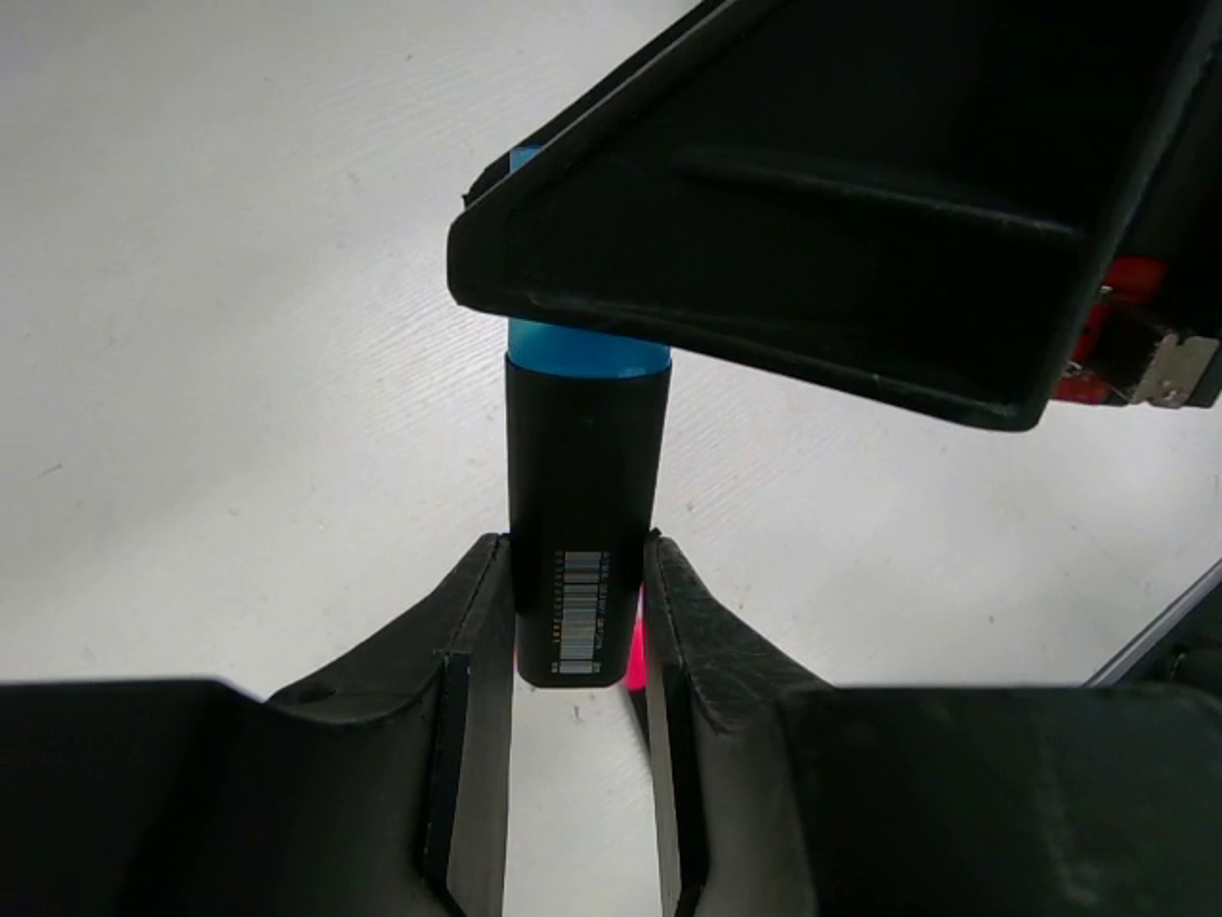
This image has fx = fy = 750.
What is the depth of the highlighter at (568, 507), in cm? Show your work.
Physical size ≈ 2.5 cm
Opposite edges: (509, 502), (649, 516)
Apparent size = √((649 - 509)² + (516 - 502)²) = 141 px
Distance from the camera = focal length · physical size / apparent size = 750 · 2.5 / 141 = 13.3 cm
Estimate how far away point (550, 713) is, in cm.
39.3
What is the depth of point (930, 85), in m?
0.085
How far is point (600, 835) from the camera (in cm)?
39.3
